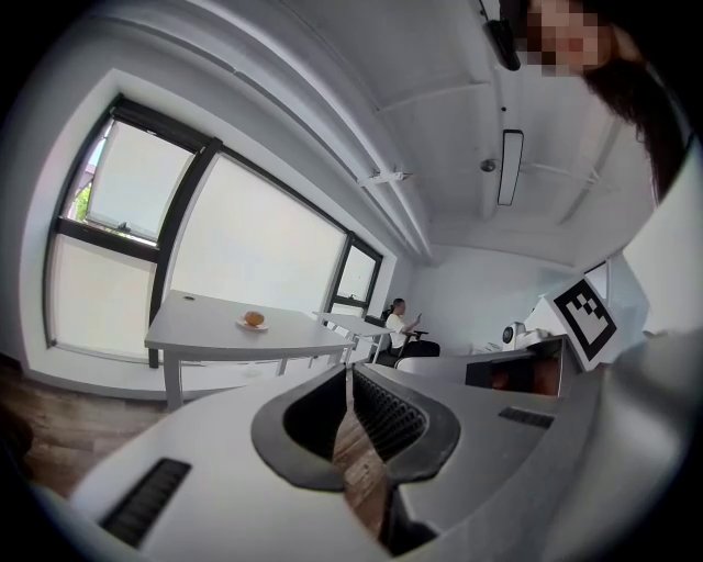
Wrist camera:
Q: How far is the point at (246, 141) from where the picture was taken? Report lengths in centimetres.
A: 76.0 centimetres.
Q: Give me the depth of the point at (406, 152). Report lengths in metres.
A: 2.045 metres.
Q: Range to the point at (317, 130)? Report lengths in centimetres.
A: 84.0 centimetres.
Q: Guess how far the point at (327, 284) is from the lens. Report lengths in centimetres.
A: 198.4 centimetres.
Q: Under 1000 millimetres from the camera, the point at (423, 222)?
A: No.
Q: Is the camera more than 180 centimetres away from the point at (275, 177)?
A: No.
